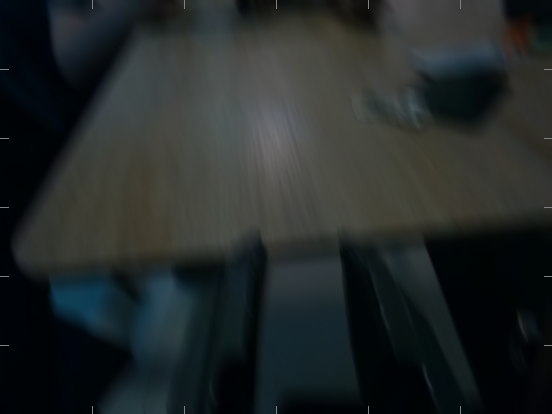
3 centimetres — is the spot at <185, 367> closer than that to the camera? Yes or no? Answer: no
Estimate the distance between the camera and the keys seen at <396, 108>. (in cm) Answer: 27 centimetres
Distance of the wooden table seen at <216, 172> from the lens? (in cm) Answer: 23 centimetres
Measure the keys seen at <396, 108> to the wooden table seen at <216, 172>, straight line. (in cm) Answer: 15 centimetres
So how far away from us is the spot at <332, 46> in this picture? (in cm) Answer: 39 centimetres
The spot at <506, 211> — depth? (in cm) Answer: 19 centimetres
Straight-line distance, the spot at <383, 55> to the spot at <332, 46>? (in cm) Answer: 6 centimetres
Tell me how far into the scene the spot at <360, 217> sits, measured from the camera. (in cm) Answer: 19 centimetres
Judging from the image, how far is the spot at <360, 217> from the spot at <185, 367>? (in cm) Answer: 14 centimetres
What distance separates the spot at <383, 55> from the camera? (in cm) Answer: 36 centimetres
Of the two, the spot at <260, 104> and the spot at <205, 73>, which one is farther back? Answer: the spot at <205, 73>
